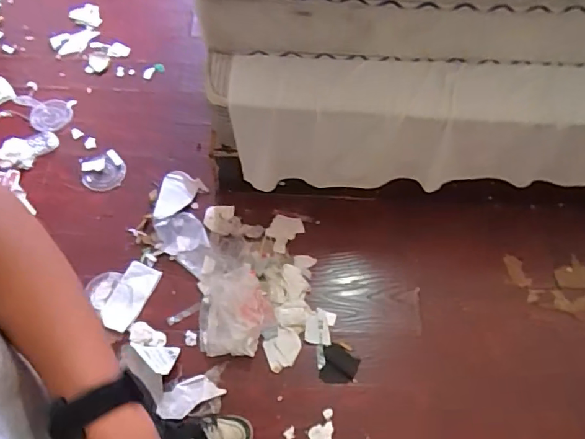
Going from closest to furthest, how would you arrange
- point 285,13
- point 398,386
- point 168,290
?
point 285,13 → point 398,386 → point 168,290

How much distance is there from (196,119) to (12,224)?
1.42 meters

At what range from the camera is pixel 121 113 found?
1.69 metres

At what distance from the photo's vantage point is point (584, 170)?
1387 mm

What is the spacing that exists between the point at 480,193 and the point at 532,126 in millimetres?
293

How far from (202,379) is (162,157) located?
0.76 meters

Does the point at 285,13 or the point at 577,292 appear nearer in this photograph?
the point at 285,13

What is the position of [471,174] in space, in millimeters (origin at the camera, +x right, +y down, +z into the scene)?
(534, -134, 1424)

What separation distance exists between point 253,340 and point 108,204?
2.171 ft

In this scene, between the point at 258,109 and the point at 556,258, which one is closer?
the point at 258,109

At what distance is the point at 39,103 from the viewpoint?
5.491 feet

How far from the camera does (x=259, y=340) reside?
1333 mm

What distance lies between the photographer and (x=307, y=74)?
125.7 cm

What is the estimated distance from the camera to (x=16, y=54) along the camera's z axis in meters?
1.77

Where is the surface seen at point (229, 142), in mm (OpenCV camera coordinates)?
(-176, -214, 1335)

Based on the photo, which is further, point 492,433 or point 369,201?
point 369,201

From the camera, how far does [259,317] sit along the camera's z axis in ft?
4.35

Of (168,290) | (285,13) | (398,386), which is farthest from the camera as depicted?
(168,290)

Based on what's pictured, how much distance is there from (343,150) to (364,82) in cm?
18.6

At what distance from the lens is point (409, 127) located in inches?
50.28

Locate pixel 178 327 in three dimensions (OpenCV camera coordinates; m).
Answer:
(-0.325, 0.306, 1.359)

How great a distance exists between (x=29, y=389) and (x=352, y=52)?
1.13 metres

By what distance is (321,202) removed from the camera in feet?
5.04
